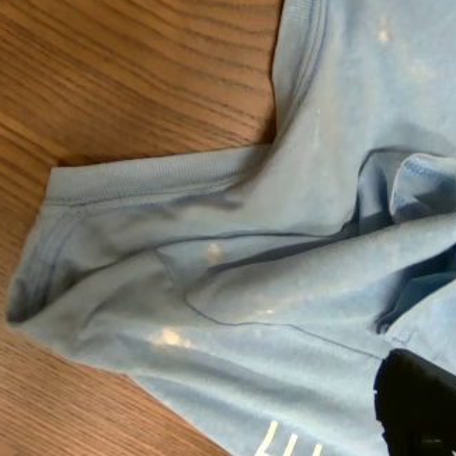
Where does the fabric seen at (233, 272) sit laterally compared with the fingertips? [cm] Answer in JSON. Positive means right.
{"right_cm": 3.4}
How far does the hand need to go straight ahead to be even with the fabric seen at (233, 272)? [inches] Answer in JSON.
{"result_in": 4.4}
